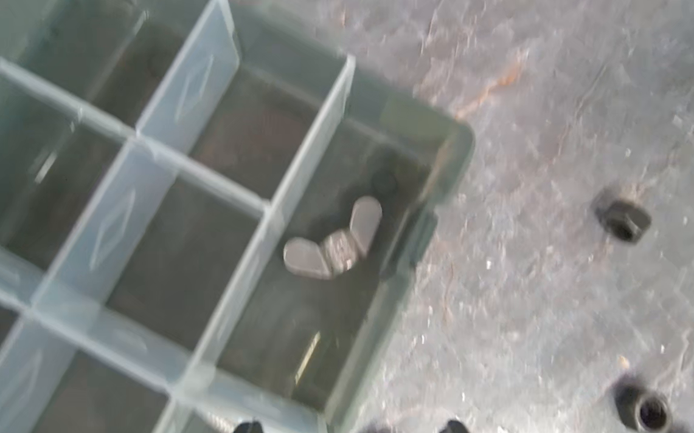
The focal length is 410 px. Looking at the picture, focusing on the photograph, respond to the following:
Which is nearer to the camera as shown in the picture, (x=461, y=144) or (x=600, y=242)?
(x=461, y=144)

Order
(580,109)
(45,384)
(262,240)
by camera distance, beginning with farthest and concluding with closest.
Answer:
(580,109), (45,384), (262,240)

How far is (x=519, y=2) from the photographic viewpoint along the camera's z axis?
0.26 meters

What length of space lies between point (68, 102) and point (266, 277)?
114mm

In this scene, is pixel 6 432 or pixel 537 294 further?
pixel 537 294

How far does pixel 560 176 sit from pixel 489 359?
107mm

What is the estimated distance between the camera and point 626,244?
0.767 ft

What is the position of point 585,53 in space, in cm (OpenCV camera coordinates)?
(14.9, -9.5, 25.3)

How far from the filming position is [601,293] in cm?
22.8

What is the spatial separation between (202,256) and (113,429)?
0.09 metres

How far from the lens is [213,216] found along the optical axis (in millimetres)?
217

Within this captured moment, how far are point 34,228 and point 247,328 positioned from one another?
0.12 metres

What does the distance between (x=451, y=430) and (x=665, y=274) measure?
21.5cm

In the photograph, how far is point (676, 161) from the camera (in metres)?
0.24

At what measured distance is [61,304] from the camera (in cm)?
17.1

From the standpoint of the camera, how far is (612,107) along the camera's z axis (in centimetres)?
24.8

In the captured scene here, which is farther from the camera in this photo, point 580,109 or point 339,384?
point 580,109

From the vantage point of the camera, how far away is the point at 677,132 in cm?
24.8

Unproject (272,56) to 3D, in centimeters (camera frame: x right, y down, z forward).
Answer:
(-3.9, -7.8, 21.3)

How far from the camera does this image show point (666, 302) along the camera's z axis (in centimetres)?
23.0

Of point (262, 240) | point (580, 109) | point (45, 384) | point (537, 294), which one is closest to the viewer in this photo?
point (262, 240)

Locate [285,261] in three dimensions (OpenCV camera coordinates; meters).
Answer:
(-0.032, 0.022, 0.216)

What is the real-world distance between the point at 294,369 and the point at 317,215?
0.08 m
